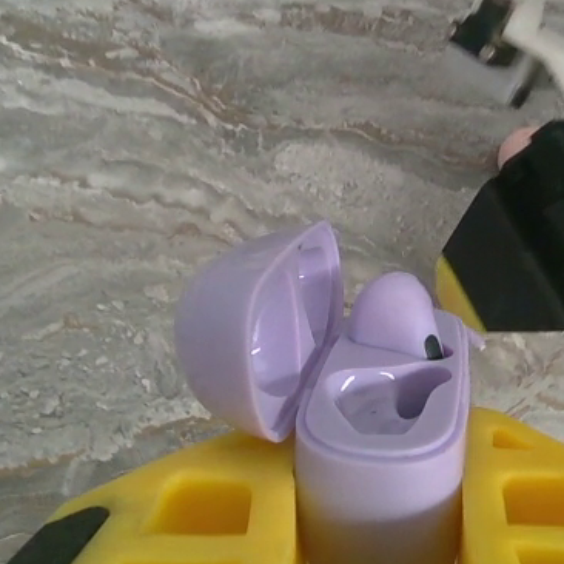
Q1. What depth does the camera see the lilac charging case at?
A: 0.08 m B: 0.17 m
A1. A

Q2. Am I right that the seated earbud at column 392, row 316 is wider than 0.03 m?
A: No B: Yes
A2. A

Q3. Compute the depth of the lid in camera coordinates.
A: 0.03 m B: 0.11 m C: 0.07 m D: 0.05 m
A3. C

